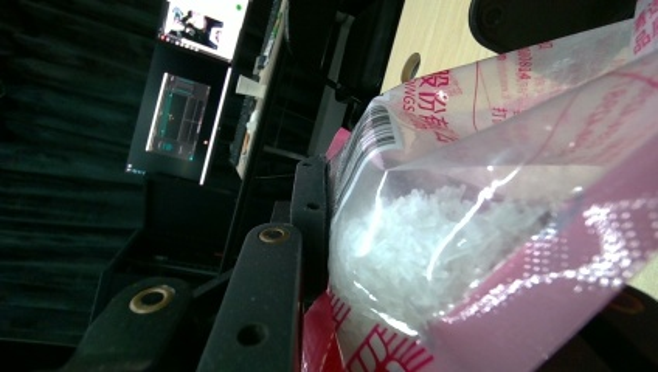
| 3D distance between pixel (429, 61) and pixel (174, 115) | 1.36 m |
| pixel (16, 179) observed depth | 1.73 m |
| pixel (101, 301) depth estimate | 1.41 m |
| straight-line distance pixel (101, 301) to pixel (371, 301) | 1.71 m |
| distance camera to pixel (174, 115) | 1.53 m |
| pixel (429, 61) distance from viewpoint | 0.47 m |
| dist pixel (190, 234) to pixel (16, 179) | 0.94 m |
